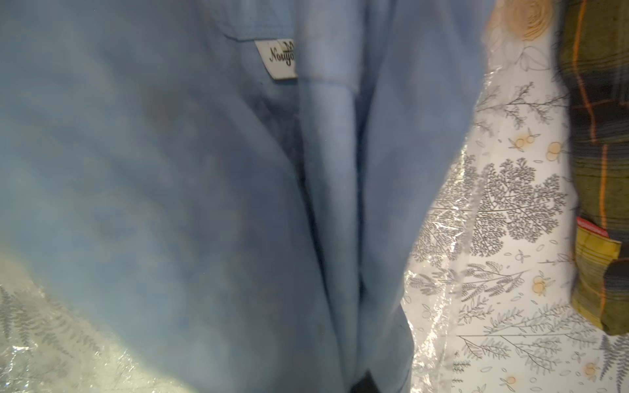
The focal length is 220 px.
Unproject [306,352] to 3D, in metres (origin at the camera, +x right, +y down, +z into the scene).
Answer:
(-0.005, 0.074, 0.114)

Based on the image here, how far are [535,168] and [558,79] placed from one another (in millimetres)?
68

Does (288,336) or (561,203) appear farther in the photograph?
(561,203)

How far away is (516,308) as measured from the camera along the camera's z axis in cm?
21.5

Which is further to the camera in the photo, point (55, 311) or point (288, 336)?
point (55, 311)

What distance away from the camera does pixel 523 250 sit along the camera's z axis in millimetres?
205

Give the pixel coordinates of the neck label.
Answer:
[277, 57]

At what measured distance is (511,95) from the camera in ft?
0.601

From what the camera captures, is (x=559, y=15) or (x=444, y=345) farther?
(x=444, y=345)

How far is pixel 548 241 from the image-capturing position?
0.203 m

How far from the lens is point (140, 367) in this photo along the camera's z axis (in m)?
0.233

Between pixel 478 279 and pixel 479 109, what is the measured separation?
0.146m

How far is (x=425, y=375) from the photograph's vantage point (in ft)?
0.751

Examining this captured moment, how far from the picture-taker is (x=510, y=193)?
0.645 ft

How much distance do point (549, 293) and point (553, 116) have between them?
0.155 meters

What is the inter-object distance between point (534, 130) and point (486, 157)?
4.3cm

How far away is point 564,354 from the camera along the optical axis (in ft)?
0.731

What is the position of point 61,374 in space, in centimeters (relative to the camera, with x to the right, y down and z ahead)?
(-27.3, 17.6, 23.5)
